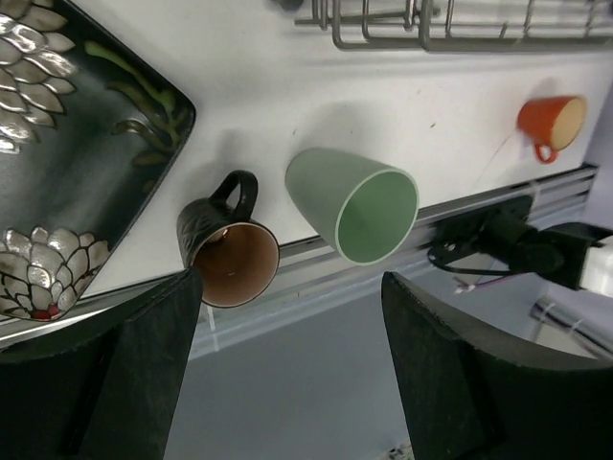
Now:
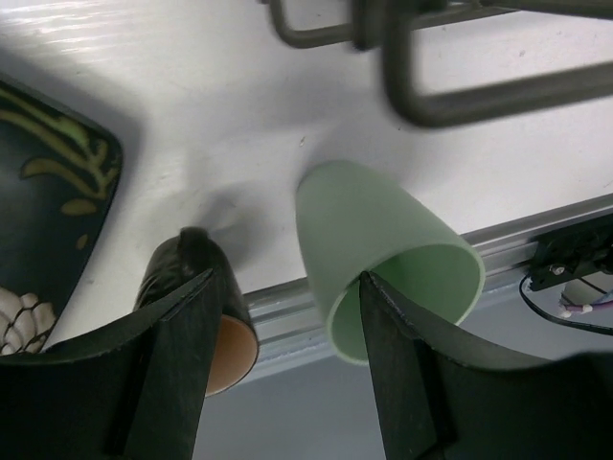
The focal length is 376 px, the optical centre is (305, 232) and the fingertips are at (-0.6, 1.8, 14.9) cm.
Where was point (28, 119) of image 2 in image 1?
[136, 89]
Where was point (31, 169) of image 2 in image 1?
[122, 127]
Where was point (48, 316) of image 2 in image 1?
[102, 252]
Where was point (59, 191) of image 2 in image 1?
[138, 146]
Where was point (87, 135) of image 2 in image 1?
[175, 104]
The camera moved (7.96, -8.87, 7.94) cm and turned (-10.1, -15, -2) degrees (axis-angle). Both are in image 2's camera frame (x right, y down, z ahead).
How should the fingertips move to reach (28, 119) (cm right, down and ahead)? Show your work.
Same point in image 1: (136, 89)
Lens distortion: small
Without the rotation = (136, 89) rotated by (10.1, 15, 2) degrees = (241, 18)
Parallax in x = 241 − 28 = 213 px
Pixels from centre = 241 − 305 = -64 px
Depth = (focal length × move right − pixels from centre × move ahead) ÷ parallax = (376 × 7.96 − (-64) × 7.94) ÷ 213 = (2992.96 − (-508.16)) ÷ 213 = 3501.12 ÷ 213 = 16.4 cm
Right of the camera ≈ -12.3 cm
Down from the camera ≈ -5.0 cm
From the fingertips = (right, down, depth) − fingertips = (-12.3, -5.0, 16.4) − (-0.6, 1.8, 14.9) = (-11.7, -6.8, 1.5) cm
Would the fingertips close on that exact spot? no
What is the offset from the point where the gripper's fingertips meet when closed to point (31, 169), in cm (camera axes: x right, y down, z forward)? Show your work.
Same point in image 1: (122, 127)
Lens distortion: small
Without the rotation = (122, 127) rotated by (10.1, 15, 2) degrees = (229, 59)
Parallax in x = 229 − 31 = 198 px
Pixels from centre = 229 − 305 = -76 px
Depth = (focal length × move right − pixels from centre × move ahead) ÷ parallax = (376 × 7.96 − (-76) × 7.94) ÷ 198 = (2992.96 − (-603.44)) ÷ 198 = 3596.4 ÷ 198 = 18.2 cm
Right of the camera ≈ -13.5 cm
Down from the camera ≈ -3.1 cm
From the fingertips = (right, down, depth) − fingertips = (-13.5, -3.1, 18.2) − (-0.6, 1.8, 14.9) = (-12.9, -4.9, 3.3) cm
Would the fingertips close on that exact spot? no
